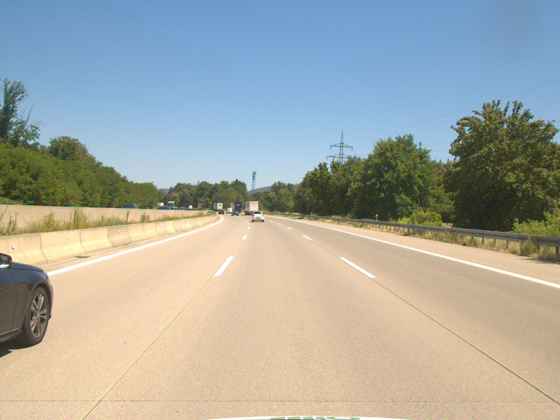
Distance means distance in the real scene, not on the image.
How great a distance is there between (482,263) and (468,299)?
24.5 ft

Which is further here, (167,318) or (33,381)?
(167,318)

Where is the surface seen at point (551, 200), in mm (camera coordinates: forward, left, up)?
(33866, -16347, 547)

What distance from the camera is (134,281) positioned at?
12.3 m

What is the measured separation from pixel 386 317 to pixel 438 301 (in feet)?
6.66

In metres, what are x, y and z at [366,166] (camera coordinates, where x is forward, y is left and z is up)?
(74.32, -11.43, 5.47)

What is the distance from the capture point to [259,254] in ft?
65.9

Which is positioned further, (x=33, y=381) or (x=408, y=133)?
(x=408, y=133)

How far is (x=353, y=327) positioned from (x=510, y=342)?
76.2 inches

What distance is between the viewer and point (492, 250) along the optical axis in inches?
888

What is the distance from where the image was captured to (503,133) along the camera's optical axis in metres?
34.0

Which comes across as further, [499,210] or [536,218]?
[499,210]

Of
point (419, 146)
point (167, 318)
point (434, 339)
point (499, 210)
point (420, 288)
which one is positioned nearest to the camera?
point (434, 339)

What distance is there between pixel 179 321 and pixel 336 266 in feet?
27.9

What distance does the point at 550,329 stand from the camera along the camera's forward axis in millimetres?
7490

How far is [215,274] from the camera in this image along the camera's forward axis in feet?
44.7

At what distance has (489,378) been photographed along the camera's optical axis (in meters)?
5.25

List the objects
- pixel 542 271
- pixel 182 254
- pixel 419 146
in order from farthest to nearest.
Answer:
1. pixel 419 146
2. pixel 182 254
3. pixel 542 271

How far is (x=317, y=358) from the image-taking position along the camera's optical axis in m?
5.89

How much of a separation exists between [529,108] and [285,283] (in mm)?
27969

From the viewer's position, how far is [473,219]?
38.0 m

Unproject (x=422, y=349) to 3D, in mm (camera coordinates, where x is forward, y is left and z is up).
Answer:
(6389, -1613, -1502)

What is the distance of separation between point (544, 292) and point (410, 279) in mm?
2840
